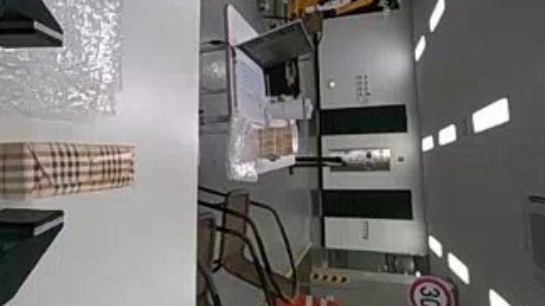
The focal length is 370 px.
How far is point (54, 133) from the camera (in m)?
0.359
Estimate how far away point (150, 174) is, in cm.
52.0
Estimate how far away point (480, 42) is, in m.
4.907
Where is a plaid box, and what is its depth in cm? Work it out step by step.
Pixel: (7, 170)
Edge pixels: (23, 143), (23, 197)
Size in pixels = 197 − 143 = 54 px
Real size ≈ 2.8 cm
Distance = focal length × real size ÷ size in pixels = 370 × 2.8 ÷ 54 = 19.2 cm
